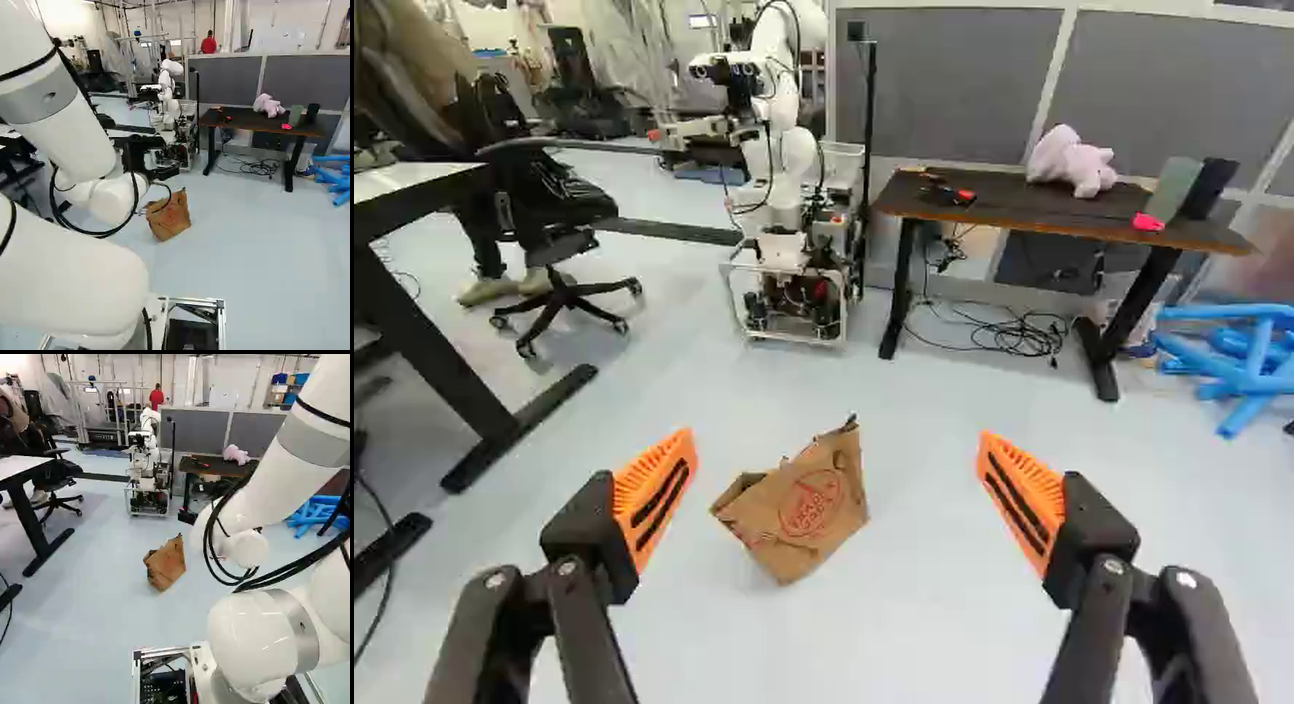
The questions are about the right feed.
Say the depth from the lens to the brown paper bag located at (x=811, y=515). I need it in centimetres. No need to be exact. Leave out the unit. 86
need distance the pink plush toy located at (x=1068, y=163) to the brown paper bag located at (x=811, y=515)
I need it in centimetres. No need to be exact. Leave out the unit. 143
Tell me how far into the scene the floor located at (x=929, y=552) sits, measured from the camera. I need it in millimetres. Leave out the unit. 948
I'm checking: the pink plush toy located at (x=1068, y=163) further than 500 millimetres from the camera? yes
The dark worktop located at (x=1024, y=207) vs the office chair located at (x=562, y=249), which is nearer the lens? dark worktop
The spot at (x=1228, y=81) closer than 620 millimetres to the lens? no
